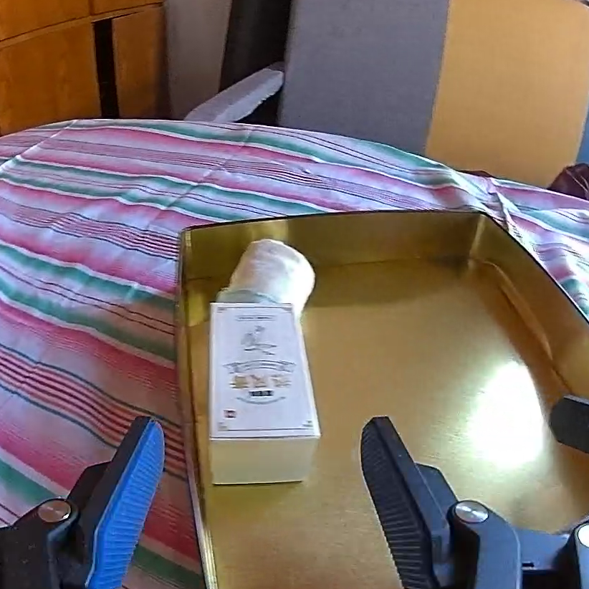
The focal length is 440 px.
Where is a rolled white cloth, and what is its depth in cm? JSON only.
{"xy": [273, 271], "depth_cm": 30.3}
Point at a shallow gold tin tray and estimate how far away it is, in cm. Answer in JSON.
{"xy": [449, 352], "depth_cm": 30.6}
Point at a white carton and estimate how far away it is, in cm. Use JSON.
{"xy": [262, 390], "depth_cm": 21.8}
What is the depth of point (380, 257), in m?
0.380
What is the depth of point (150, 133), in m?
0.612
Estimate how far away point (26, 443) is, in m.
0.242
